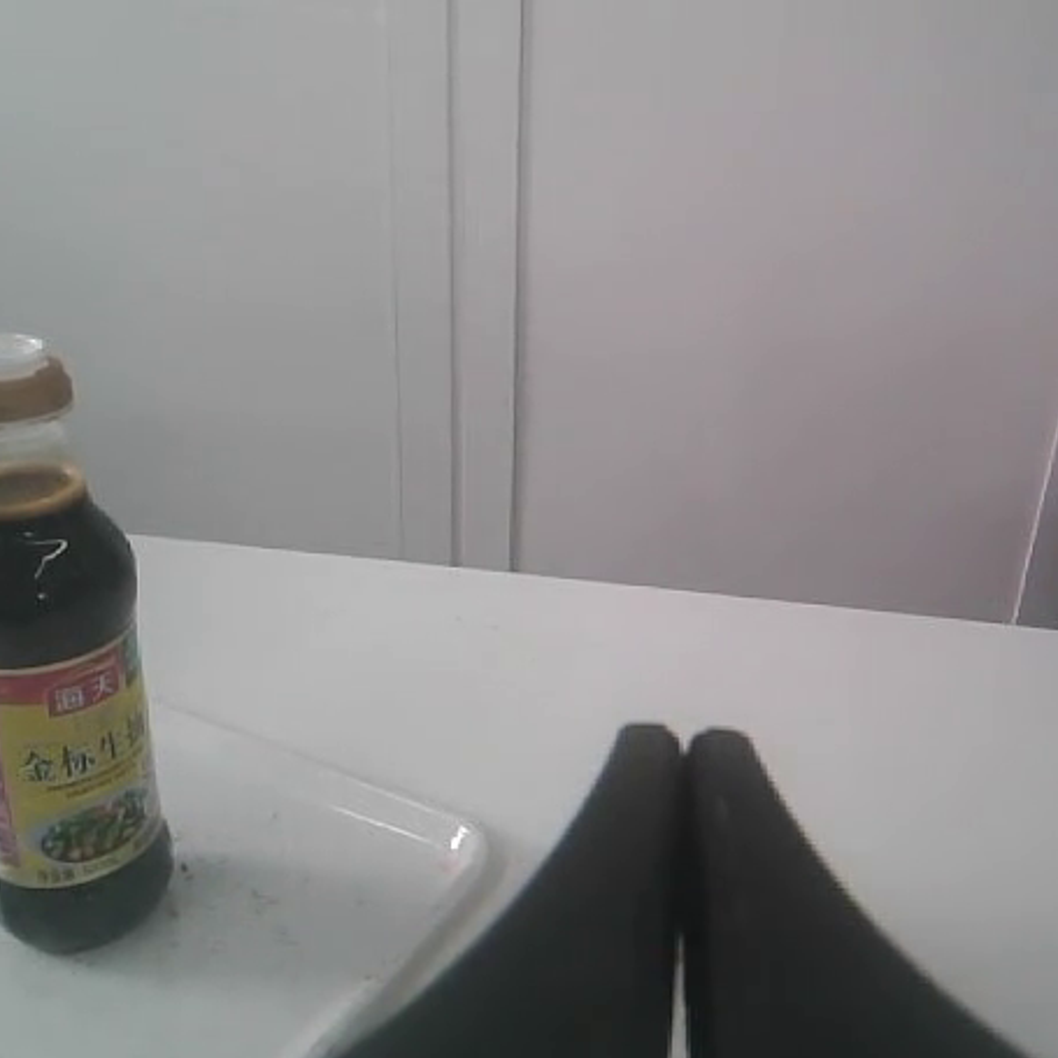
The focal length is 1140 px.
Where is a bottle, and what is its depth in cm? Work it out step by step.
Pixel: (38, 563)
Endpoints: (3, 334), (84, 948)
Span in pixels = sqrt((84 - 3)**2 + (948 - 334)**2) = 619 px
Actual span ~ 23.1 cm
Distance = focal length * actual span / span in pixels = 1140 * 23.1 / 619 = 42.5 cm
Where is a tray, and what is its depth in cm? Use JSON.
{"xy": [322, 884], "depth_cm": 48.9}
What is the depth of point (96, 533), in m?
0.41
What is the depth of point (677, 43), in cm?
105.2
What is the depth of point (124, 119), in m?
1.12
